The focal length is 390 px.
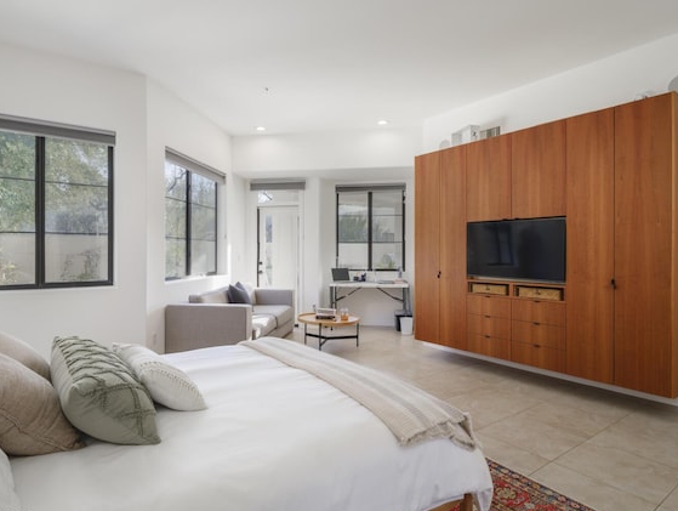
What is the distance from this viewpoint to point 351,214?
6657 mm

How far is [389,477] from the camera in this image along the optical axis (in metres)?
1.31

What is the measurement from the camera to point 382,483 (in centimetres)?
129

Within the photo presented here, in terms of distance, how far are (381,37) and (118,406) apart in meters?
3.16

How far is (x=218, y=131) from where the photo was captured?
5.56 metres

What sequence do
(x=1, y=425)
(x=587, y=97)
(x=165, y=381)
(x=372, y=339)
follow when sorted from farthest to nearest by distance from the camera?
(x=372, y=339)
(x=587, y=97)
(x=165, y=381)
(x=1, y=425)

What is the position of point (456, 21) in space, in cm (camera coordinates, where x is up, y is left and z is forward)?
(177, -88, 297)

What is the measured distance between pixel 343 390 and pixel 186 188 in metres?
4.01

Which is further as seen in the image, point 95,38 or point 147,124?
point 147,124

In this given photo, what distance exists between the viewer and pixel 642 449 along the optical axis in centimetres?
250

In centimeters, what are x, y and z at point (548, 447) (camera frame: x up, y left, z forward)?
(-120, -131, 250)

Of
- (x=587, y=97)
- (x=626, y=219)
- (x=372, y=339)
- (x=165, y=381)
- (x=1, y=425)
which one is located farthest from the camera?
(x=372, y=339)

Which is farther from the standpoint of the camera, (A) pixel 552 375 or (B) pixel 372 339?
(B) pixel 372 339

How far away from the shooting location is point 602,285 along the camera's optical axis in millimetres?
3237

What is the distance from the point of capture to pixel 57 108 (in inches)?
134

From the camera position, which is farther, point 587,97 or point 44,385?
point 587,97

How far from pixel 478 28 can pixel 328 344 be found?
150 inches

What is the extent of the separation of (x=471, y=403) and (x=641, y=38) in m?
3.28

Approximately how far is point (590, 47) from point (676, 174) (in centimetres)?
133

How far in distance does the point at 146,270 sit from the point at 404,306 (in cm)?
400

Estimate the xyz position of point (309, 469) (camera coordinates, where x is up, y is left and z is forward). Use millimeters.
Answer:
(-645, 90, 1179)

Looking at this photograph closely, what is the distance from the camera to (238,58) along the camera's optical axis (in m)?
3.50

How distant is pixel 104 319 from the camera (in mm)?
3635
